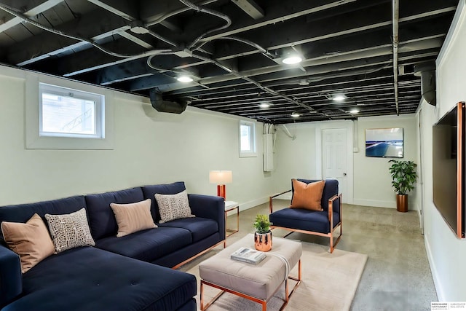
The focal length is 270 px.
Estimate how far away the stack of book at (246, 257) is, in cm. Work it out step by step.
Opposite edges: (232, 252), (263, 259)
Physical span ~ 28.6 cm
Span in pixels = sqrt((263 - 232)**2 + (259 - 252)**2) = 32 px
Depth = focal length * physical span / span in pixels = 270 * 28.6 / 32 = 241.3 cm
